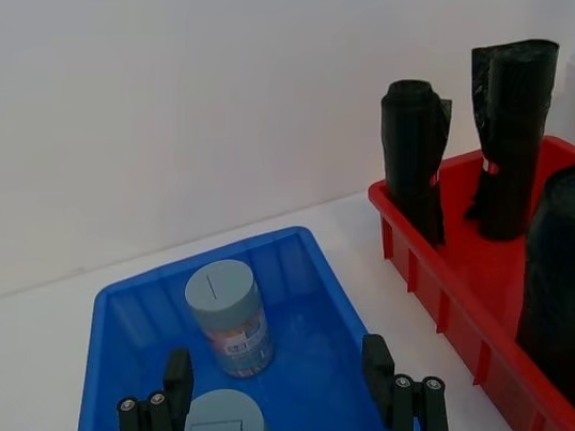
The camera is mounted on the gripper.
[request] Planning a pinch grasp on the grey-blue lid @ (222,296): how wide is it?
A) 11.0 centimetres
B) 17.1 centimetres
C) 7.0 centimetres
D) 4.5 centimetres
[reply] D) 4.5 centimetres
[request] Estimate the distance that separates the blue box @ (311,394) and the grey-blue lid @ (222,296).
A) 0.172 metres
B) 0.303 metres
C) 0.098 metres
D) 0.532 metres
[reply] C) 0.098 metres
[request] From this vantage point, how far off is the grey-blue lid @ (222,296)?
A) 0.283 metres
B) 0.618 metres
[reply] A) 0.283 metres
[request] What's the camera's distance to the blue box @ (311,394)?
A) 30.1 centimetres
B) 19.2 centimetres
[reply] A) 30.1 centimetres
